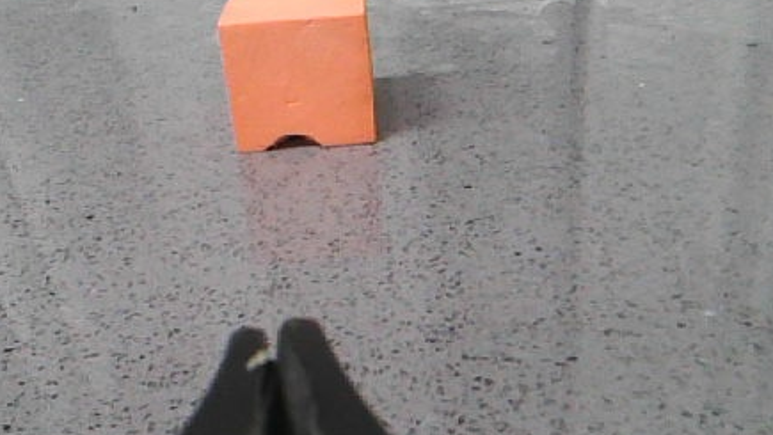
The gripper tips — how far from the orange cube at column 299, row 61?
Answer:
approx 25 cm
